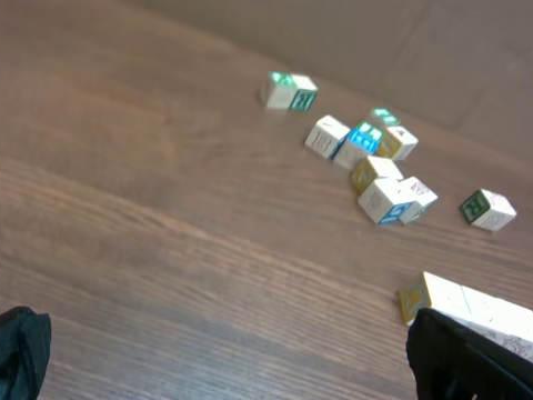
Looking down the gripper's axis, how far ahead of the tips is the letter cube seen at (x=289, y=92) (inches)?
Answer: 14.3
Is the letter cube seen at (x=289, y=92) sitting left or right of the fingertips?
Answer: right
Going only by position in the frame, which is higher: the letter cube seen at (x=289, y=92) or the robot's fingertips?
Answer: the letter cube seen at (x=289, y=92)
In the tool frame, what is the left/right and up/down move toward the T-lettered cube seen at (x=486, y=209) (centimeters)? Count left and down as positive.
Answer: -27.3, 9.4
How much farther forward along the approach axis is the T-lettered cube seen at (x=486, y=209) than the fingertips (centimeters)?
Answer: 25.0
